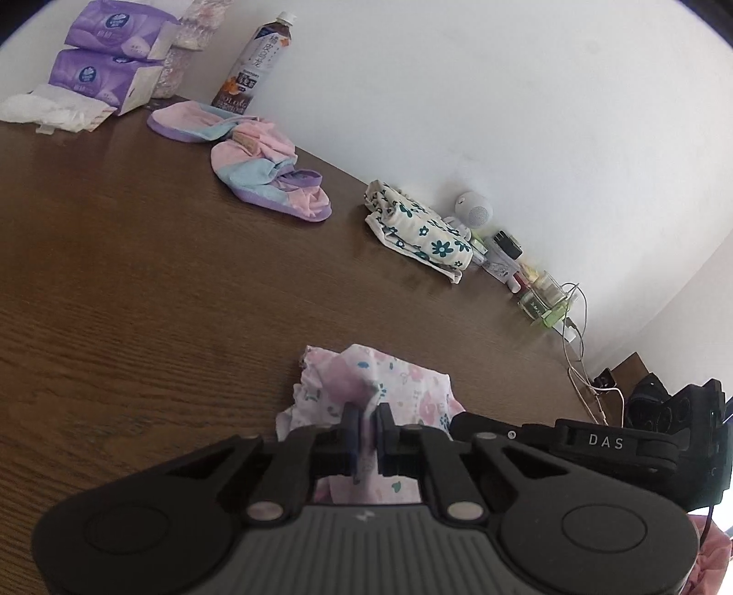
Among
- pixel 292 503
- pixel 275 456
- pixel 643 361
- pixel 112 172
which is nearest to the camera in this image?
pixel 292 503

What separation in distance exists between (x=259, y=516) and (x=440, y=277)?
491 millimetres

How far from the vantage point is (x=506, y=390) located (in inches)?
15.74

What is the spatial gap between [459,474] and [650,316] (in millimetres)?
1807

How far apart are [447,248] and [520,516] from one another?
0.472 meters

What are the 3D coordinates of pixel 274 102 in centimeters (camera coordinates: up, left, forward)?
(40.9, 16.4, 49.7)

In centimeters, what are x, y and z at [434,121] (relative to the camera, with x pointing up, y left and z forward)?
(41.4, -13.6, 57.7)

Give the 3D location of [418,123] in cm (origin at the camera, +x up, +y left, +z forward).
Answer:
(40.6, -10.3, 57.6)

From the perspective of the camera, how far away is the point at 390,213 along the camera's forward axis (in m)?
0.446

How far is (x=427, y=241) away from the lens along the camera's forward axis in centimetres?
47.7

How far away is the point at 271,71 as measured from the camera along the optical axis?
17.74 inches

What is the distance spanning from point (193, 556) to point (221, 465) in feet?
0.102

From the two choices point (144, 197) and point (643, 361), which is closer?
point (144, 197)

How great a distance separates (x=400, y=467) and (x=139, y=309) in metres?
0.166

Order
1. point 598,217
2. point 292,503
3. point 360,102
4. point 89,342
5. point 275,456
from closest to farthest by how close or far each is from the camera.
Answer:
point 292,503 < point 275,456 < point 89,342 < point 360,102 < point 598,217

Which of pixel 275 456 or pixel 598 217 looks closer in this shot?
pixel 275 456

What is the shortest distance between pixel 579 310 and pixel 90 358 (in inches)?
52.94

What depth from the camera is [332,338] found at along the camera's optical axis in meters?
0.261

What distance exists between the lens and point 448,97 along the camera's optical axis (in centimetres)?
53.9

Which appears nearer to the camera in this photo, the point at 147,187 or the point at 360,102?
the point at 147,187

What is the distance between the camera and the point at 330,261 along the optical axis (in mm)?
339

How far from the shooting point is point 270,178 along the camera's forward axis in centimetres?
36.4

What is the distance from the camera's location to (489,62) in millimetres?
484
